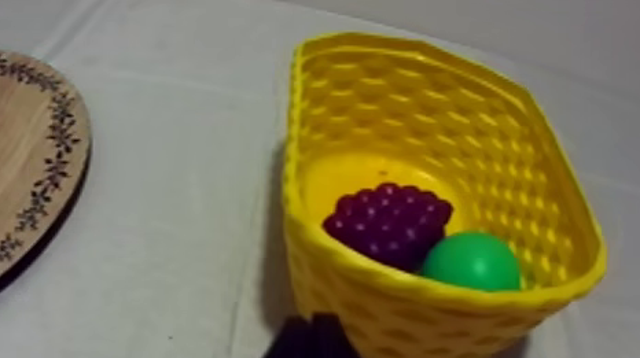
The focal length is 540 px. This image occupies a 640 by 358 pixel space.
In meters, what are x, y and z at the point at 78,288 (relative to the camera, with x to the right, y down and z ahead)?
(-0.146, 0.064, 0.293)

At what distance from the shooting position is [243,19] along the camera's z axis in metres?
0.578

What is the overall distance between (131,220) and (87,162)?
6.7cm

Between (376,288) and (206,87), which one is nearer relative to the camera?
(376,288)

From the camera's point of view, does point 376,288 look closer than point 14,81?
Yes

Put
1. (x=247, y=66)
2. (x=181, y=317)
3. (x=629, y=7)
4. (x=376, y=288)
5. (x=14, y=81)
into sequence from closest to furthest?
(x=376, y=288) < (x=181, y=317) < (x=14, y=81) < (x=247, y=66) < (x=629, y=7)

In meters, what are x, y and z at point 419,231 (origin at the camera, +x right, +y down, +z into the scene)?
(0.061, 0.032, 0.325)

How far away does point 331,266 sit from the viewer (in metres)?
0.231

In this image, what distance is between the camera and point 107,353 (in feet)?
0.881

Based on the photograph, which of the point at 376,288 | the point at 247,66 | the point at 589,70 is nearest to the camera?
the point at 376,288

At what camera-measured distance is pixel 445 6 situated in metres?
0.633

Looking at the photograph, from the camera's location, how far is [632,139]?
0.597 meters

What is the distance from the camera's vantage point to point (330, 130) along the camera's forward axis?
0.408m

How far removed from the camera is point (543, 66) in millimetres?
671

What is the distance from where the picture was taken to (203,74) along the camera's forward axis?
48.1 cm

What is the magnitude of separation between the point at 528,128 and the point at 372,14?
13.06 inches

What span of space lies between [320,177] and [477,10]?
37.3 centimetres

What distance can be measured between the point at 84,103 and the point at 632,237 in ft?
1.686

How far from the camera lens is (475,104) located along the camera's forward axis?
15.63 inches

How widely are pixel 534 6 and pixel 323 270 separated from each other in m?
0.540

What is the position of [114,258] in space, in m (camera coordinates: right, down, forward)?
(-0.129, 0.049, 0.315)

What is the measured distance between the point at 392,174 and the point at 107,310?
0.245 m

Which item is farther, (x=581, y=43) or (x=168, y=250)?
(x=581, y=43)
